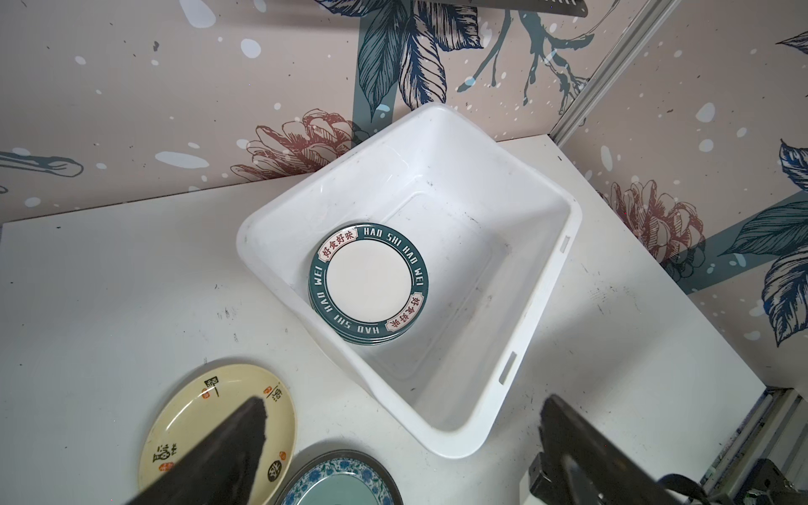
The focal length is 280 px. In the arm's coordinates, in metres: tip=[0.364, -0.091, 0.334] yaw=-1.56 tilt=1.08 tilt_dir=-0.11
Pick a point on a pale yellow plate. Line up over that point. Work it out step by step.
Pale yellow plate: at (220, 390)
Where the gripper would land: (341, 444)
Gap right in the image ≈ -0.151 m
Gap up in the image ≈ 0.052 m
Image right, in the arm's axes = (cos(yaw), sin(yaw)) = (cos(-1.56), sin(-1.56)) = (0.011, -1.000)
Image up, in the arm's axes = (-sin(yaw), cos(yaw)) = (1.000, 0.011)
Move = gap right × image right + gap up × image up = -0.151 × (0.011, -1.000) + 0.052 × (1.000, 0.011) = (0.050, 0.152) m
New position = tip + move = (0.364, -0.091) + (0.050, 0.152) = (0.414, 0.061) m
Length of the move = √(0.050² + 0.152²) = 0.160 m
Already lined up (within 0.02 m)? 0.160 ≥ 0.02, so no
